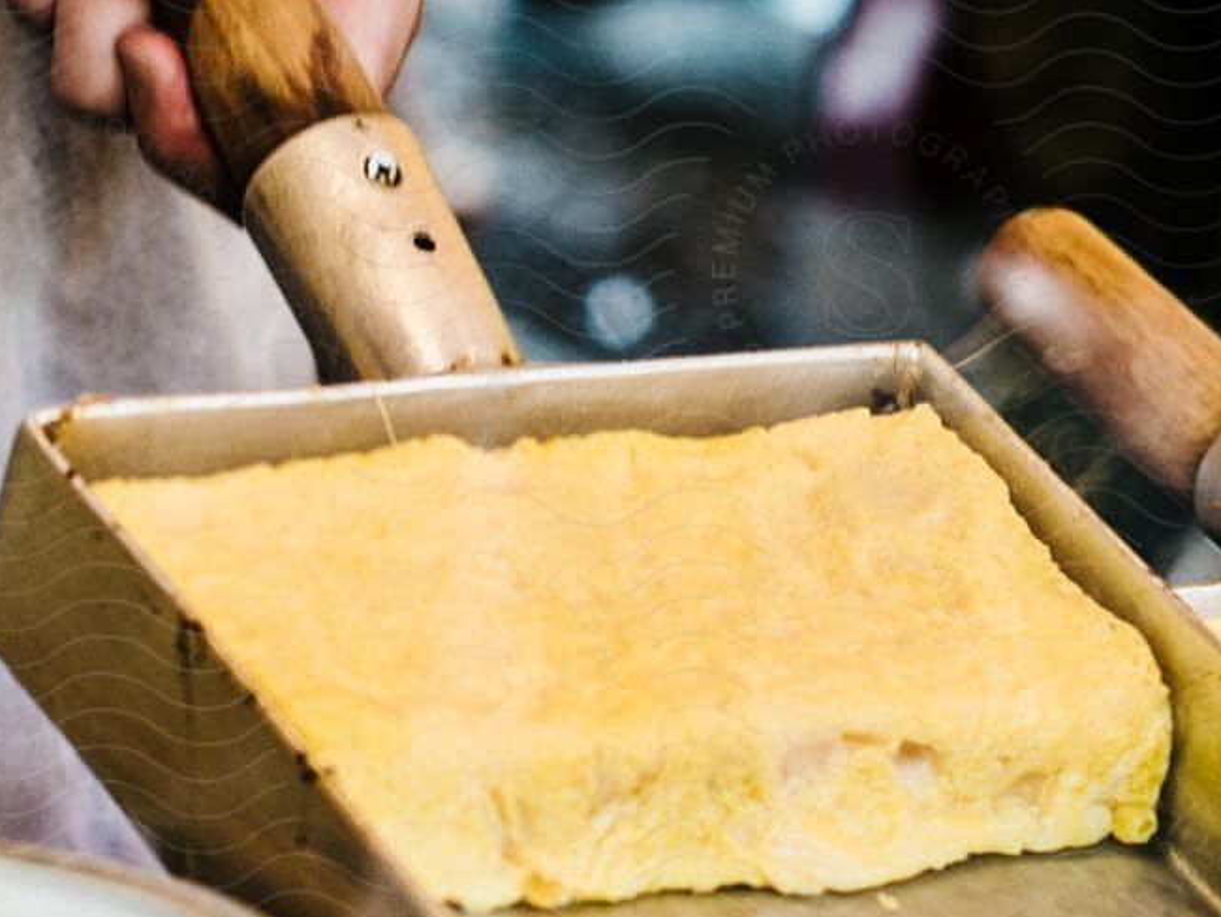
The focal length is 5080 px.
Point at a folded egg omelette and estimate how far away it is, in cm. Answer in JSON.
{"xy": [673, 660], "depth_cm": 93.4}
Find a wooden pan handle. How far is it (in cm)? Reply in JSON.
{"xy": [325, 164], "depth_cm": 101.2}
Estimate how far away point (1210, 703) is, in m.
0.946
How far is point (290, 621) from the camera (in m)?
0.918
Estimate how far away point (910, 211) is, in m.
1.131
